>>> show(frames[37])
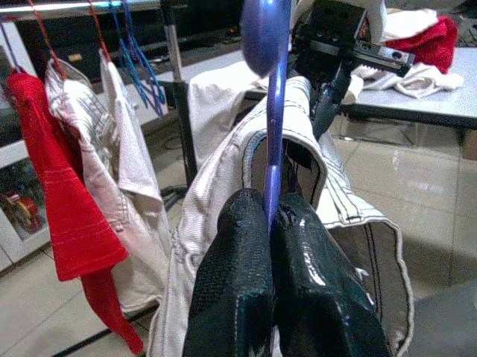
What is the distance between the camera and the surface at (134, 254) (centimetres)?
57.0 centimetres
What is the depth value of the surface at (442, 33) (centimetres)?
59.9 centimetres
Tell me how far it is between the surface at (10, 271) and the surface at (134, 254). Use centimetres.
84.4 centimetres
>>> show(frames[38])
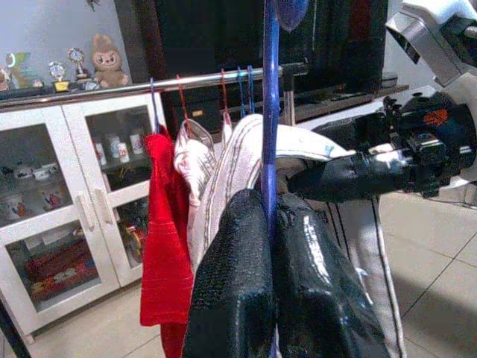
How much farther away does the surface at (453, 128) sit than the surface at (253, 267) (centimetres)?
10.4 centimetres
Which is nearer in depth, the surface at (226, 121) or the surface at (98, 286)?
the surface at (226, 121)
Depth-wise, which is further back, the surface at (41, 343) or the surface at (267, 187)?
the surface at (41, 343)
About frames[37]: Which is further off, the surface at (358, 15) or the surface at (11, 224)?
the surface at (11, 224)
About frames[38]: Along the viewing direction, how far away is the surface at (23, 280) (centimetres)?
97.0 centimetres
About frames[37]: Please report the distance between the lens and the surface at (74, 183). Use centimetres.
44.6 centimetres
